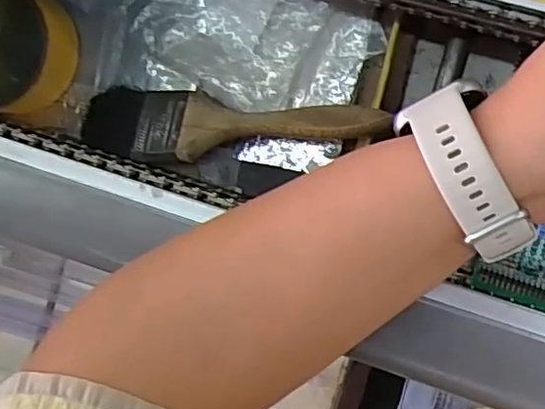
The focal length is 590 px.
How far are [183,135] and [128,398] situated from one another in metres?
0.178

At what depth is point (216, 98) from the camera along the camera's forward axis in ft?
1.275

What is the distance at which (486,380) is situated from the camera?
25.1 cm

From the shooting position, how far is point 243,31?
1.225 feet

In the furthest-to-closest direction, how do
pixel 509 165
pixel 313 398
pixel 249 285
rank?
pixel 313 398
pixel 249 285
pixel 509 165

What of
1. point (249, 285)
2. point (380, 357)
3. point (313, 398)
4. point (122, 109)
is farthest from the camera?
point (313, 398)

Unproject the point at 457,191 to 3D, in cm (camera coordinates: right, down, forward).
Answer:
(6.1, -0.4, 18.7)

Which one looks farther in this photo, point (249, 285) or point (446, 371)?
point (446, 371)

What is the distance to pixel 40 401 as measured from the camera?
0.240 meters

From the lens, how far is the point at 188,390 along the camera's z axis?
235mm

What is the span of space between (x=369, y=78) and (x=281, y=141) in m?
0.069

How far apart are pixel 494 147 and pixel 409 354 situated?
112 millimetres

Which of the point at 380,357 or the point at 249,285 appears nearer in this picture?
the point at 249,285

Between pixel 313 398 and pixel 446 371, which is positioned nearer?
pixel 446 371

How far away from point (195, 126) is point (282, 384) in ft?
0.576

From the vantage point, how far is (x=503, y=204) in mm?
186

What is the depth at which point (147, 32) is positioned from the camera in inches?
15.87

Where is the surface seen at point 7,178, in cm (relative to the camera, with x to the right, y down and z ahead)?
(-13.3, -1.4, 33.0)

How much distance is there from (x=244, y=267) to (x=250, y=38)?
19.7 centimetres

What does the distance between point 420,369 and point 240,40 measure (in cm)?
22.9

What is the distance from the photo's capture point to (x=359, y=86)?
367 mm

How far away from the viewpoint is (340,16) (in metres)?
0.360

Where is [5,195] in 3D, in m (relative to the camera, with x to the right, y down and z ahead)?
(-0.135, -0.005, 0.333)
